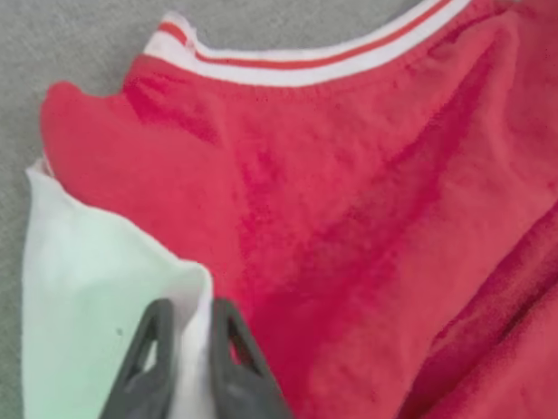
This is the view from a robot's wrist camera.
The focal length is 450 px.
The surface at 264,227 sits 164 mm from the camera.
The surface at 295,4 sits 211 mm from the camera.
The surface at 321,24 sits 214 mm from the camera.
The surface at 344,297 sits 152 mm from the camera.
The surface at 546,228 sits 206 mm from the camera.
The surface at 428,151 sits 197 mm from the camera.
